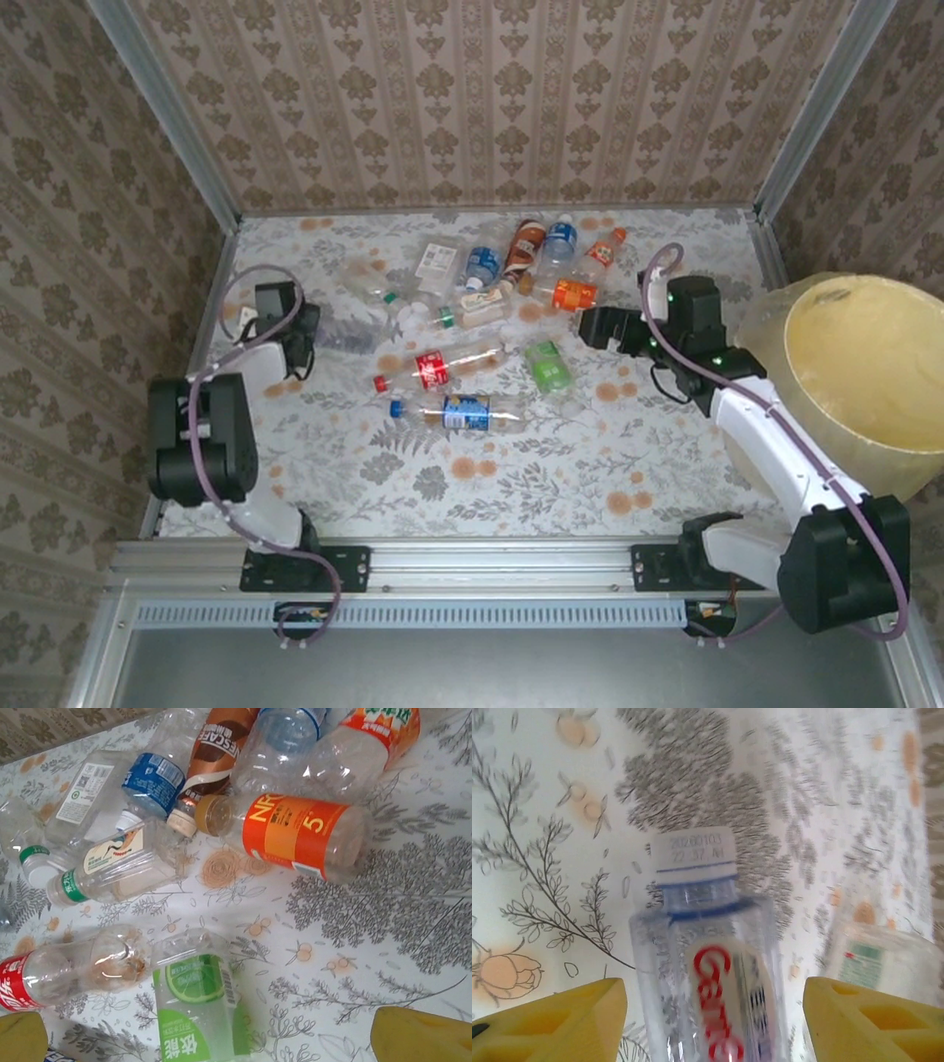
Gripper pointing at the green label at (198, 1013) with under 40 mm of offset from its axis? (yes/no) no
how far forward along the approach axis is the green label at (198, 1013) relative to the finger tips about 103 mm
